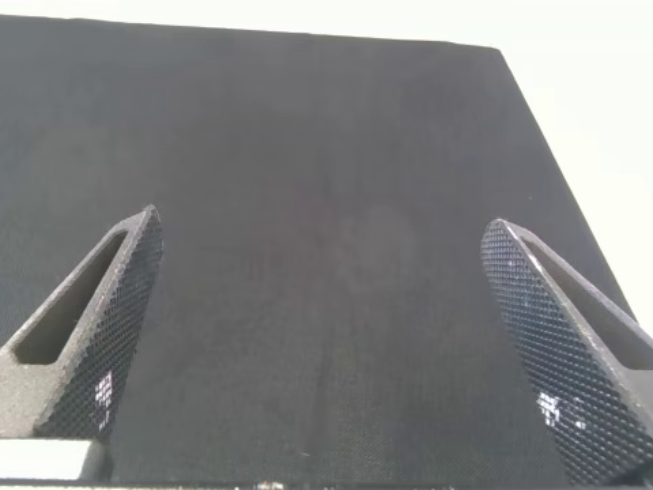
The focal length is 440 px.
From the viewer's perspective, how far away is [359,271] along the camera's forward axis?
370 millimetres

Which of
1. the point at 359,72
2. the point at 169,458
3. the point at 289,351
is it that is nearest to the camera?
the point at 169,458

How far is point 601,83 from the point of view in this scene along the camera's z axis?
616 millimetres

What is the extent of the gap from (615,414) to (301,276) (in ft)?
0.938

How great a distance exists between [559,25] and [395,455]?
659mm

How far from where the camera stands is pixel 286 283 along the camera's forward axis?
354mm

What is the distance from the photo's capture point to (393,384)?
31.1 cm

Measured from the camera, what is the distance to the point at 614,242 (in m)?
0.422

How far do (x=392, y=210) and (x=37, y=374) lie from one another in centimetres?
36.7

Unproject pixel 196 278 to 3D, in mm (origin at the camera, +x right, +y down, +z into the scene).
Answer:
(-105, 27, 348)

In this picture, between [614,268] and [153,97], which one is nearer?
[614,268]

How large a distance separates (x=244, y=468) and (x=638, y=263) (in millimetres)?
375

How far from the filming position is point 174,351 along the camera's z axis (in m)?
0.307

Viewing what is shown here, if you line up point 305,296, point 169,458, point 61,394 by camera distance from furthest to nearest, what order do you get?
point 305,296, point 169,458, point 61,394

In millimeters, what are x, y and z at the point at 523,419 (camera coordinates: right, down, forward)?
(132, 118, 306)

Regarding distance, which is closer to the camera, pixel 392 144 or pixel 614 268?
pixel 614 268

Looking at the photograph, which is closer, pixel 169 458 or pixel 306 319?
pixel 169 458

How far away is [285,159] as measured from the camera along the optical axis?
17.68 inches

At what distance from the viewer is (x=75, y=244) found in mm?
355

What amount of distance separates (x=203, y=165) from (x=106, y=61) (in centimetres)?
24.3

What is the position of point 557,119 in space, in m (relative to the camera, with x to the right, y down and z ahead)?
(0.274, -0.150, 0.551)

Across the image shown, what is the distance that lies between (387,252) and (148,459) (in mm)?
239

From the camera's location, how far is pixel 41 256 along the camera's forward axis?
343 mm
